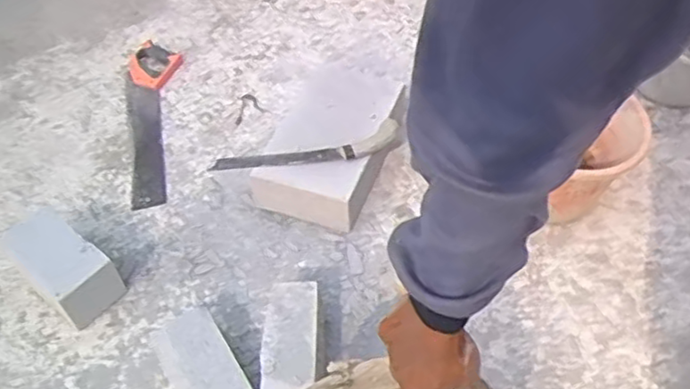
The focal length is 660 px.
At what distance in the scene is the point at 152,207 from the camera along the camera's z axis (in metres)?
1.383

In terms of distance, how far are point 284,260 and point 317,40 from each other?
26.88 inches

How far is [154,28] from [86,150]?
471 mm

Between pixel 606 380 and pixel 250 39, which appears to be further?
pixel 250 39

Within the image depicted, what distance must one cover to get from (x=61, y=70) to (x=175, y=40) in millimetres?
308

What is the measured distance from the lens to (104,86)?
5.533 feet

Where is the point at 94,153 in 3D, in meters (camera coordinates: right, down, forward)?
(-0.575, -0.095, 1.515)

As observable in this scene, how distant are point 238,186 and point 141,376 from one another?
0.439m

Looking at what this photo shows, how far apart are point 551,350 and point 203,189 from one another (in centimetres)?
75.8

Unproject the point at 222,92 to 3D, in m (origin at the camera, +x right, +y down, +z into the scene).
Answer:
(-0.299, -0.249, 1.615)

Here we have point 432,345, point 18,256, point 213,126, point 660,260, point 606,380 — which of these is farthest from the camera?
point 213,126

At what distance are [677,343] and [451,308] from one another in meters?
0.786

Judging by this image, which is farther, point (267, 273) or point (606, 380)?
point (267, 273)

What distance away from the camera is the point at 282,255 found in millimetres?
1274

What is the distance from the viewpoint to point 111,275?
1.202 metres

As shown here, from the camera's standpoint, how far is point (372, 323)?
1149 millimetres

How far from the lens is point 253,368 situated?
1.103 metres

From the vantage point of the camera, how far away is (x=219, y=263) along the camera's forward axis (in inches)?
50.04

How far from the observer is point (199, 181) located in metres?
1.415

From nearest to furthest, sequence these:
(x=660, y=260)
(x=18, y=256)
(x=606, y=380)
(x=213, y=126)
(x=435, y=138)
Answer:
(x=435, y=138) < (x=606, y=380) < (x=660, y=260) < (x=18, y=256) < (x=213, y=126)

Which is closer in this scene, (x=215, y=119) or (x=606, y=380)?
(x=606, y=380)

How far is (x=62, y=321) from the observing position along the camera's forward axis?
3.966ft

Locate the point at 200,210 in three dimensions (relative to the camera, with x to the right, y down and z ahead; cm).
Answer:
(-29.9, 3.2, 136.4)
